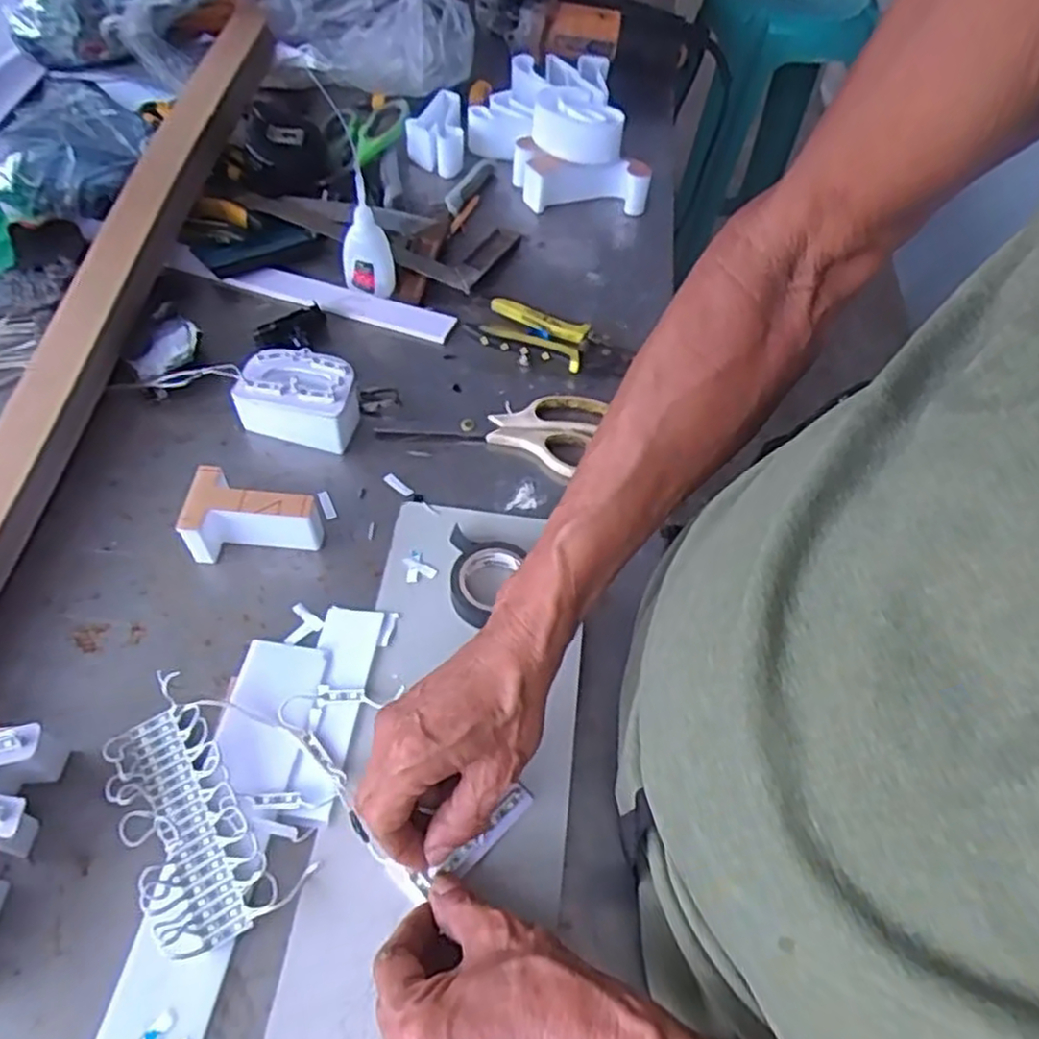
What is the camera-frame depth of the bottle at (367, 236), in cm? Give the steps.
Edge pixels: (358, 166), (380, 297)
Actual span across the view ≈ 11.3 cm
Span in the image = √((380 - 358)² + (297 - 166)²) = 133 px
Focal length ≈ 760 px
Depth = focal length · actual span / span in the image = 760 · 11.3 / 133 = 64.6 cm
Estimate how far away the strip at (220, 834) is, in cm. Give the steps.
Edge pixels: (158, 676), (280, 908)
Actual span across the view ≈ 14.7 cm
Span in the image = √((280 - 158)² + (908 - 676)²) = 262 px
Depth = focal length · actual span / span in the image = 760 · 14.7 / 262 = 42.6 cm
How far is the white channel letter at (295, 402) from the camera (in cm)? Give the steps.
Edge pixels: (232, 400), (358, 400)
Actual span across the view ≈ 9.7 cm
Span in the image = 358 - 232 = 126 px
Depth = focal length · actual span / span in the image = 760 · 9.7 / 126 = 58.5 cm
